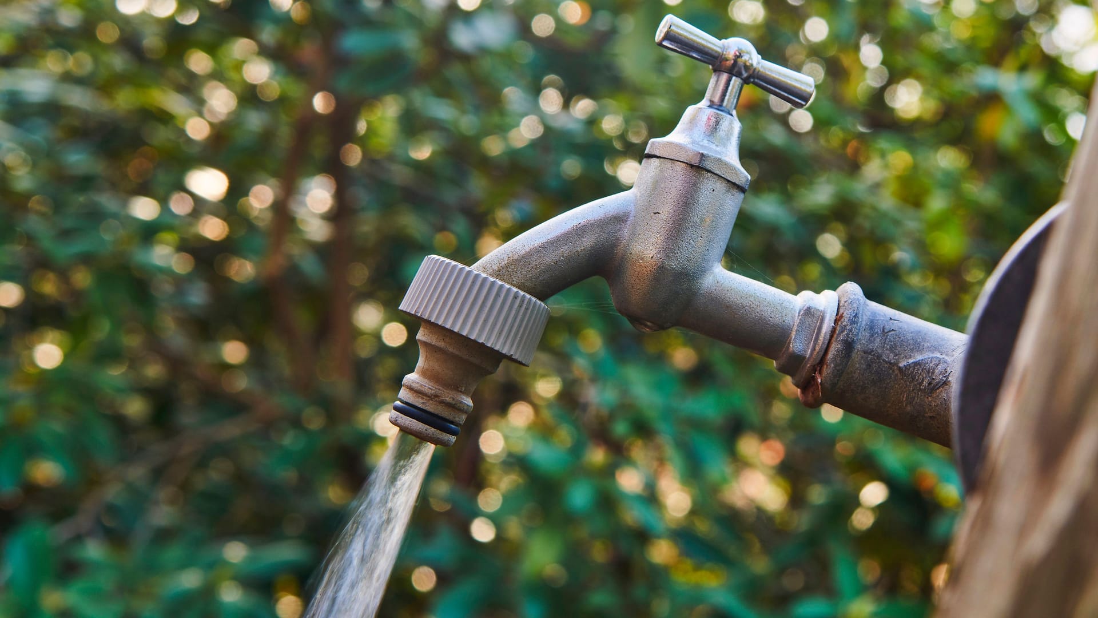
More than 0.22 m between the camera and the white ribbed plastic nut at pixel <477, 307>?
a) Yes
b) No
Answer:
a
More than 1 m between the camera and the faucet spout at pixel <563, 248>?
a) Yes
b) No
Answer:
b
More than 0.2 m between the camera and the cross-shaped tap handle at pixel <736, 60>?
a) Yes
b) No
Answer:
a
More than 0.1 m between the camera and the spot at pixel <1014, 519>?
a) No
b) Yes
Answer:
b
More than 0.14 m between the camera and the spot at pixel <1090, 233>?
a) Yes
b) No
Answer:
a
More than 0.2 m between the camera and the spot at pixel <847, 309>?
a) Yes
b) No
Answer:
a
